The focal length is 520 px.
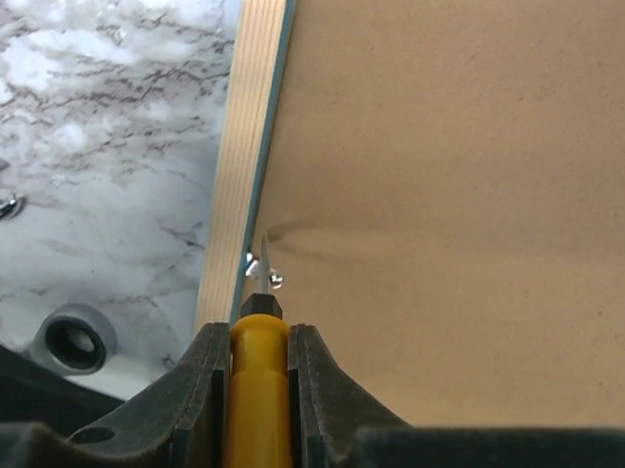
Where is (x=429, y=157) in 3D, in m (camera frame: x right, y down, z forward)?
(0.042, -0.027, 0.188)

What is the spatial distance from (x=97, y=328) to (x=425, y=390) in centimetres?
15.4

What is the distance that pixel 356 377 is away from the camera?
0.225m

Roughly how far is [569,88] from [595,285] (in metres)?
0.074

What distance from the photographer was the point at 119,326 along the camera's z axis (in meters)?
0.246

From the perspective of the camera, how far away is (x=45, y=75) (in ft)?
0.675

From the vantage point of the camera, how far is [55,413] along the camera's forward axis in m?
0.193

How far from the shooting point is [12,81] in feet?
0.684

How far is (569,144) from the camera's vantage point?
0.181 m

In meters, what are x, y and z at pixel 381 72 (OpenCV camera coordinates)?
(0.023, -0.055, 0.181)

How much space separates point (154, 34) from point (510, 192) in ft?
0.471

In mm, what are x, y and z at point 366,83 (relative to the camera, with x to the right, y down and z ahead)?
(19, -52, 182)

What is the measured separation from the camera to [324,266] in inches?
8.20

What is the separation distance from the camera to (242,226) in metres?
0.196

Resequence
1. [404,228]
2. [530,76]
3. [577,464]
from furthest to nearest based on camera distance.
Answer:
[404,228] → [530,76] → [577,464]

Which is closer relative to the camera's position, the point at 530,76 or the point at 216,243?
the point at 530,76

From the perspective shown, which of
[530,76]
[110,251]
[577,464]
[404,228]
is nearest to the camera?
[577,464]

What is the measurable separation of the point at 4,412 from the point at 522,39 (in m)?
0.223

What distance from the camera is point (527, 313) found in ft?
0.669

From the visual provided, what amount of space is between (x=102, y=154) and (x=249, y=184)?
7.1 centimetres

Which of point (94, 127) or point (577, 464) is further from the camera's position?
point (94, 127)

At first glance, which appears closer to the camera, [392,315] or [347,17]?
[347,17]

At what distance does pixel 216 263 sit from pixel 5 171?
0.109 meters
